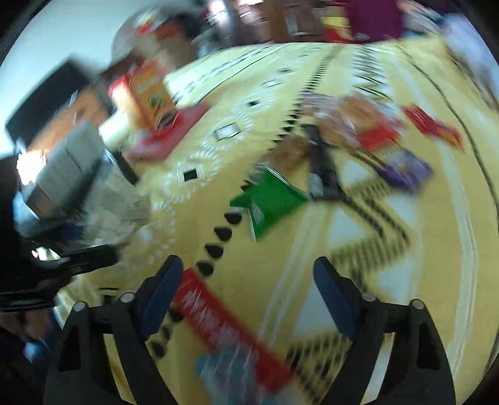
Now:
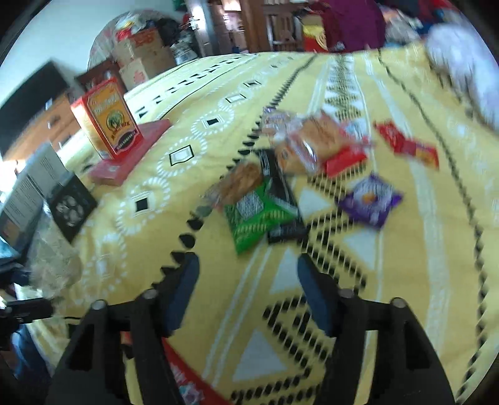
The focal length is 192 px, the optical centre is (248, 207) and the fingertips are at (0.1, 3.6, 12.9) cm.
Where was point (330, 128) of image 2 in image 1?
[366, 108]
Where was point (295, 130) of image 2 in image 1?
[335, 109]
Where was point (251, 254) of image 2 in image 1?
[304, 213]
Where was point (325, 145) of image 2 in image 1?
[364, 122]
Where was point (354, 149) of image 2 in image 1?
[388, 128]
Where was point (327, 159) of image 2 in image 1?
[366, 134]
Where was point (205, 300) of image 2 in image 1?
[260, 260]
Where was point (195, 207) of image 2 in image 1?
[247, 174]
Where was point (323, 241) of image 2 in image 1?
[366, 202]
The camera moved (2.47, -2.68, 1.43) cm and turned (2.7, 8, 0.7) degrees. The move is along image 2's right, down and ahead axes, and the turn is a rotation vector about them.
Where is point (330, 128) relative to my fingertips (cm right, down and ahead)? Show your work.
In image 1: (366, 108)
Lens distortion: too large to triangulate
Estimated depth ≈ 19.6 cm
Right of the camera ≈ 9.5 cm
Down from the camera ≈ -9.3 cm
Offset = (right, down, depth) − fingertips = (9.5, -9.3, 19.6) − (0.1, 3.6, 12.9) = (9.4, -12.9, 6.7) cm
Is that point where the fingertips would close? no
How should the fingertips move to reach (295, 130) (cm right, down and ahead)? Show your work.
In image 1: (335, 109)
Lens distortion: too large to triangulate
Estimated depth ≈ 19.3 cm
Right of the camera ≈ 5.1 cm
Down from the camera ≈ -8.4 cm
Offset = (right, down, depth) − fingertips = (5.1, -8.4, 19.3) − (0.1, 3.6, 12.9) = (5.0, -12.0, 6.4) cm
Is that point where the fingertips would close? no
